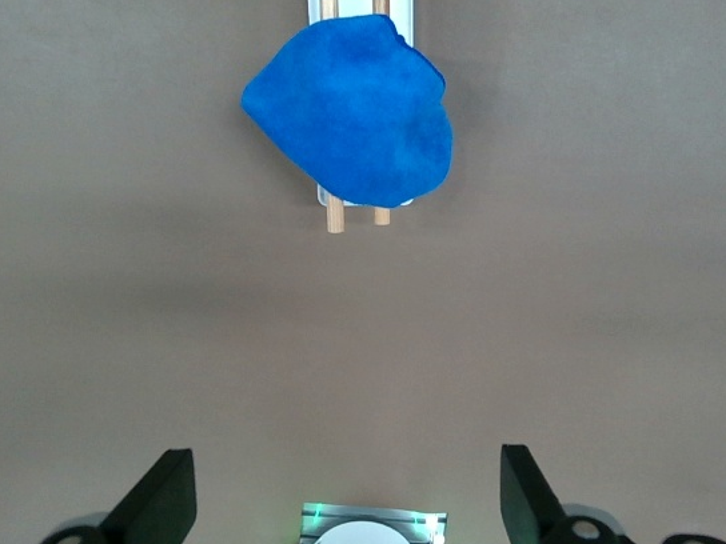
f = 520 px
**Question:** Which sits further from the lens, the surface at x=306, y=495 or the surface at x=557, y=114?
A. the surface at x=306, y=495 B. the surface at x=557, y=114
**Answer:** A

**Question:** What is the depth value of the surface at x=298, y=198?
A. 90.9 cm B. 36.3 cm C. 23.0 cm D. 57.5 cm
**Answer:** D

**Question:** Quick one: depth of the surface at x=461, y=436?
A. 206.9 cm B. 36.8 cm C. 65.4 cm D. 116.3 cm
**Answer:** C

